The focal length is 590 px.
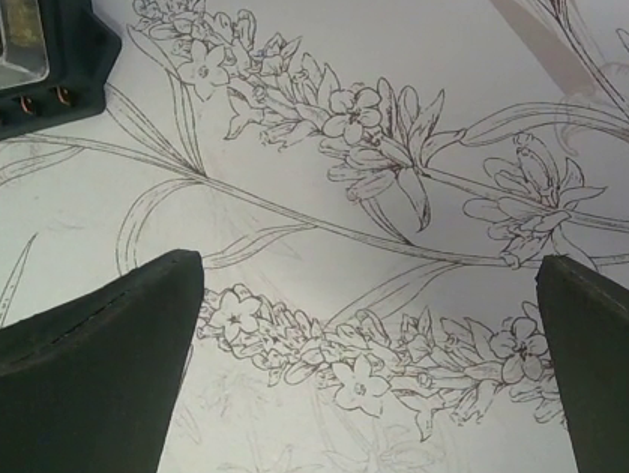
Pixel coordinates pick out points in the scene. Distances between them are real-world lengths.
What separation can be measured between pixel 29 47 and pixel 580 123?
0.192 metres

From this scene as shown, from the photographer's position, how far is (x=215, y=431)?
222 mm

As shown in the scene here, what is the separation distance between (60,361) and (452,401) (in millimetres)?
145

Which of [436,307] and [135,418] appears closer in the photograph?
[135,418]

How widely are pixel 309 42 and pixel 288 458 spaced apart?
0.151m

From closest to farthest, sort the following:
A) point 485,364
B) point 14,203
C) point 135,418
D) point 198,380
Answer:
point 135,418 → point 485,364 → point 198,380 → point 14,203

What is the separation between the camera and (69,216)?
9.45 inches

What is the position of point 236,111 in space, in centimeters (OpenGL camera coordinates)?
(-2.9, 4.7, -22.4)

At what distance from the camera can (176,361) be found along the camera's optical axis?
0.136 meters

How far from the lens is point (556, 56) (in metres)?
0.195

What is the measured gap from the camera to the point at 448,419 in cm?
20.1

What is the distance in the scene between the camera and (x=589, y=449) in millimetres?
114

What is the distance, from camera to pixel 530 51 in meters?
0.197

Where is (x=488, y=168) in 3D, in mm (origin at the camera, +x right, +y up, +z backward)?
(61, 24, -200)

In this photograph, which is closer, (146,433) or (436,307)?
(146,433)

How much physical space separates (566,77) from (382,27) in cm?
6.9

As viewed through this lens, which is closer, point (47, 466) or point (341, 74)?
point (47, 466)

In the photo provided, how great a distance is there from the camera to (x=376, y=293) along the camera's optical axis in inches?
8.21

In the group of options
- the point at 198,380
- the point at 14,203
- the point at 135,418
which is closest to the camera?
the point at 135,418

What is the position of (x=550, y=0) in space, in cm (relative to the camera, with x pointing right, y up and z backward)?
(8.3, 8.3, -19.6)

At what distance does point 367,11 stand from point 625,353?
0.159 meters

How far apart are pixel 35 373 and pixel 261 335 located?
138 mm

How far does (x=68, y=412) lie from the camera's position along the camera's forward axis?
92mm
